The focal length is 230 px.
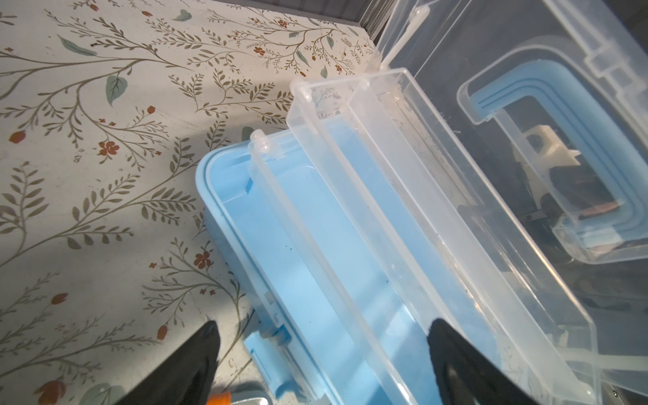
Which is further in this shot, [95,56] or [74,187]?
[95,56]

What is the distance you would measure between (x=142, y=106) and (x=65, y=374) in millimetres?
194

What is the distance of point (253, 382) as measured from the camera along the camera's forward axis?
171 millimetres

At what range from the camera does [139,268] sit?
166 mm

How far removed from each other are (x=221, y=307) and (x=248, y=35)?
1.075 feet

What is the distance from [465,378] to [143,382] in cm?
9.6

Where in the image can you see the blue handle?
(586, 107)

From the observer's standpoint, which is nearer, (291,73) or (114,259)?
(114,259)

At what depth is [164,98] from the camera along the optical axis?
8.85 inches

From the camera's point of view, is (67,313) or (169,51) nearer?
(67,313)

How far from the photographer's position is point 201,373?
81 mm

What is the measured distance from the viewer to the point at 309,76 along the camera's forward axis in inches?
13.79

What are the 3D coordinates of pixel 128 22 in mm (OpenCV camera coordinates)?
(-205, -176, 237)

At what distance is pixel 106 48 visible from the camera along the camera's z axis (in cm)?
21.5

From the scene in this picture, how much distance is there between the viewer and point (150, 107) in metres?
0.214

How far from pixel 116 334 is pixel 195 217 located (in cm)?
8.7

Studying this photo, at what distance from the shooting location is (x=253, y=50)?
0.313 m

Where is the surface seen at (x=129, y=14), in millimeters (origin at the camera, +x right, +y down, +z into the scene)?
(-207, -186, 241)
